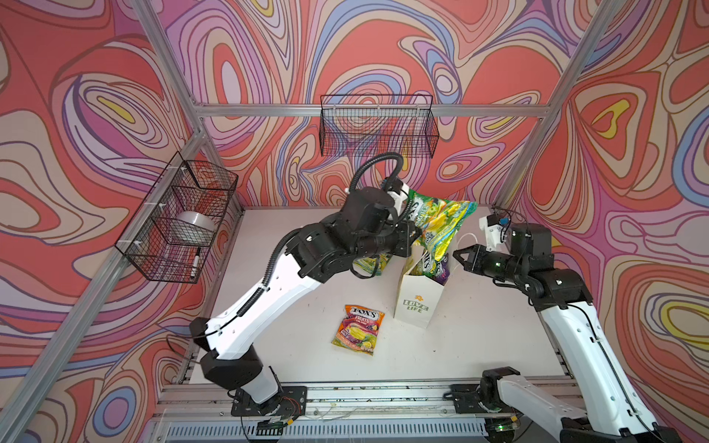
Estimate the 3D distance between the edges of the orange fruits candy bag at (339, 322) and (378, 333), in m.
0.126
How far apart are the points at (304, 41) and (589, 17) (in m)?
0.802
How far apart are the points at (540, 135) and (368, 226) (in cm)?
92.4
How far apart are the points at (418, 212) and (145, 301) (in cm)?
74.3
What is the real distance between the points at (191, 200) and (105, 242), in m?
0.236
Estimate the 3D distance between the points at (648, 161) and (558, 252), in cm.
35.2
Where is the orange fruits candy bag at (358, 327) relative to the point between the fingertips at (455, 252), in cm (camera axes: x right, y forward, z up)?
-25.3, 13.4, -24.4
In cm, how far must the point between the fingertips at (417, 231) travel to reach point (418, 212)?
4.4
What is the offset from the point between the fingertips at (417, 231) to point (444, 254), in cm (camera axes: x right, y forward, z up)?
3.6, -6.8, -4.6
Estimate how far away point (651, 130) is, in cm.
61.9
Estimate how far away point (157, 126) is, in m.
0.770
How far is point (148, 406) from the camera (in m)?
0.707
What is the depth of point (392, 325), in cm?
89.2
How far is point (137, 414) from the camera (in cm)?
67.6
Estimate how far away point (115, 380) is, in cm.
61.9
